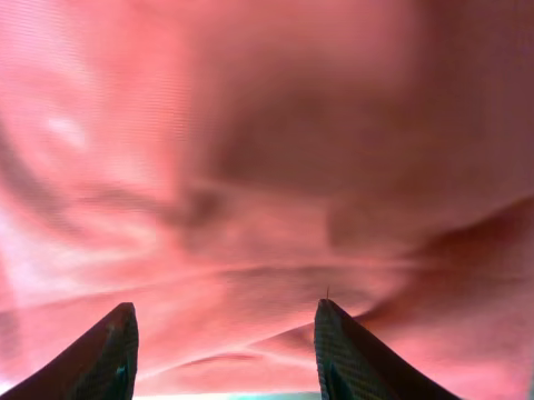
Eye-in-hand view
In the wrist-mounted camera's frame, is an up or a down shift needed to point at the cloth seen at (x=200, y=159)? Format: JSON
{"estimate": "up"}
What's the left-right separation from the fingertips to the cloth seen at (x=200, y=159) in centimetres? Format: JSON Use signs: + is right.
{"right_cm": -0.7}
How far must I push the gripper forward so the fingertips line up with the cloth seen at (x=200, y=159) in centimetres? Format: JSON
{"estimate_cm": 3.7}
